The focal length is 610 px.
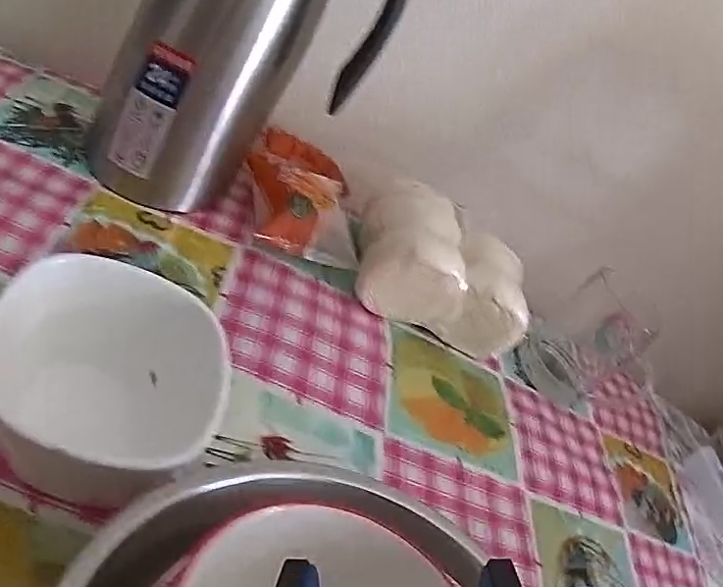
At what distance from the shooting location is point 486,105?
55.2 centimetres

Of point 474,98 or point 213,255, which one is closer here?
point 213,255

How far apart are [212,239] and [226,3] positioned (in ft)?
0.566

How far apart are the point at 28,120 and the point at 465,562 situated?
45.2cm

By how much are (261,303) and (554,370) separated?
28.8 cm

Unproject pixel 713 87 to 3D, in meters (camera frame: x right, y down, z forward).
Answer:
(0.350, -0.231, 0.519)

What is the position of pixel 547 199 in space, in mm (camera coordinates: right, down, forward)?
(192, -103, 607)

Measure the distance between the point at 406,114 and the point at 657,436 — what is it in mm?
441

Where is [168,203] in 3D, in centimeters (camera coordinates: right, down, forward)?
(-14.2, -7.1, 42.9)

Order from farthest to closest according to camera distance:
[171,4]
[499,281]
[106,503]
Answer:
[499,281]
[171,4]
[106,503]

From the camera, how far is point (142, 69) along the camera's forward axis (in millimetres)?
369

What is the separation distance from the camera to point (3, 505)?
0.723 ft

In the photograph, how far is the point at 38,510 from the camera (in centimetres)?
22.9

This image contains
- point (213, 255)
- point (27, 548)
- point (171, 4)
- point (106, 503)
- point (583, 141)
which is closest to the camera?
point (27, 548)

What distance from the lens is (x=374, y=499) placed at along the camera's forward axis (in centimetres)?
26.1

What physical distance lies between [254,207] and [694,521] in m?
0.535

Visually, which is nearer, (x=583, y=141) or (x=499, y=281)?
(x=499, y=281)

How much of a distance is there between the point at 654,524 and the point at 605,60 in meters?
0.445

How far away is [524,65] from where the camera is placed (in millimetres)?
528

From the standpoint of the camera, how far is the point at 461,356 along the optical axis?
499 mm

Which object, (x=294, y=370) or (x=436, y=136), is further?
(x=436, y=136)

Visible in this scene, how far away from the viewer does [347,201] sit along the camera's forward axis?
60.2cm

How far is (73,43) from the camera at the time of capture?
50.1 cm
